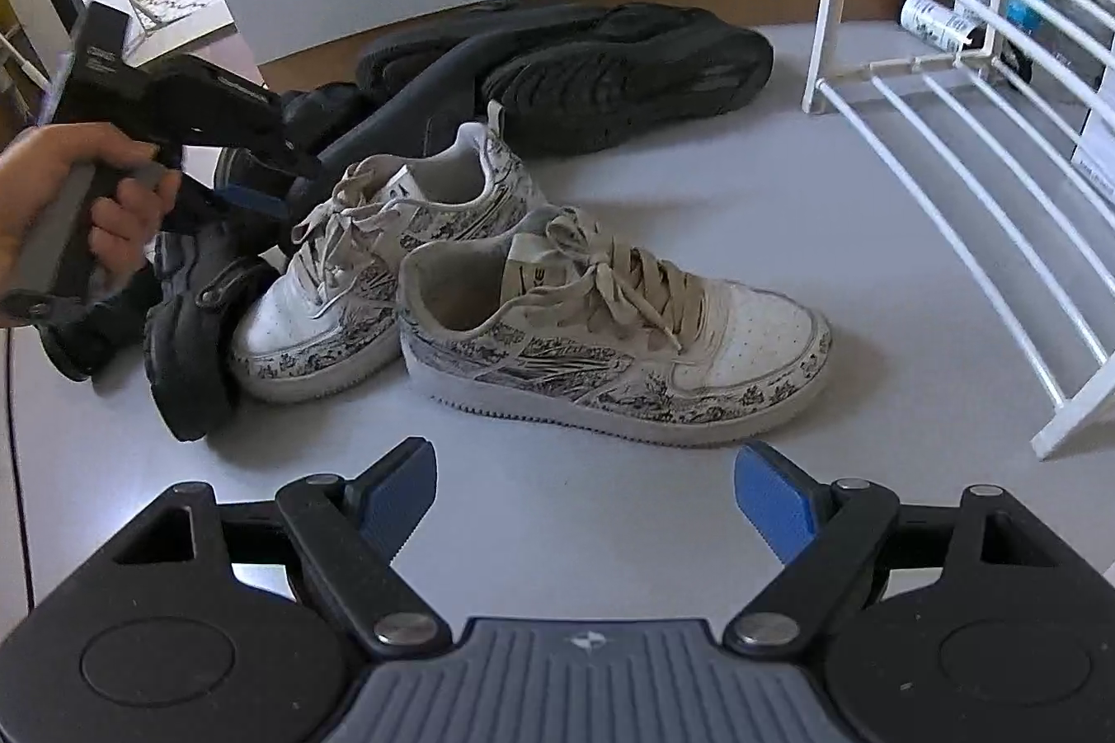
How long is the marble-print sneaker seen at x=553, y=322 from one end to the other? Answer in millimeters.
269mm
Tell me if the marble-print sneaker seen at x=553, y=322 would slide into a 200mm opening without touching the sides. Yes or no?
Yes
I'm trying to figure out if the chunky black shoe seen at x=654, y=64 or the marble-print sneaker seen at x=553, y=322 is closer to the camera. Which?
The marble-print sneaker
